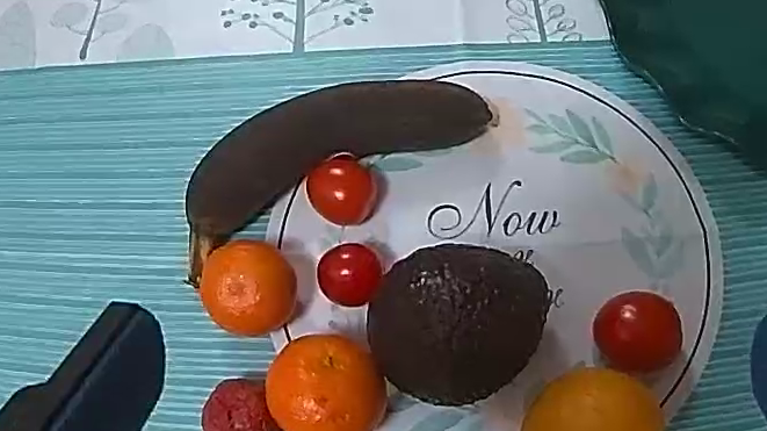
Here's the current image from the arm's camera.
Input: Locate the avocado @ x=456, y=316 first; is the lychee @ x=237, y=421 on its left or right side in the image?
Output: left
Input: Is the avocado too wide to fit between gripper fingers that open to 1in?
Output: yes
Input: To bring the lychee over to the avocado, does the robot need to move it down or up in the image?
Output: up
